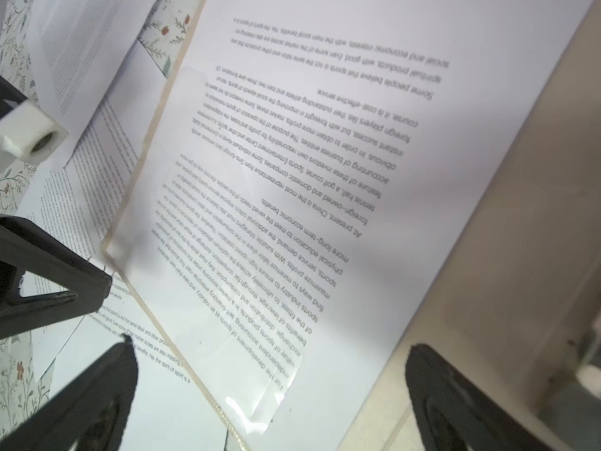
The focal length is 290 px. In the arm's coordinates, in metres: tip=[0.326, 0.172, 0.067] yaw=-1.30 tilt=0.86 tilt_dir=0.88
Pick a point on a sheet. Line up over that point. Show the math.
Sheet: at (353, 95)
Where the gripper would land: (327, 331)
Error right in the picture: about 0.019 m
Error up in the picture: about 0.106 m
Picture right, in the arm's axes = (cos(yaw), sin(yaw)) = (cos(-1.30), sin(-1.30)) = (0.267, -0.964)
Picture up, in the arm's axes = (-sin(yaw), cos(yaw)) = (0.964, 0.267)
Move = error right * picture right + error up * picture up = 0.019 * (0.267, -0.964) + 0.106 * (0.964, 0.267) = (0.107, 0.010) m
Target = tip + move = (0.326, 0.172) + (0.107, 0.010) = (0.433, 0.182) m
Length of the move = sqrt(0.107^2 + 0.010^2) = 0.107 m
Lined up before moving (within 0.02 m)? 0.107 >= 0.02, so no
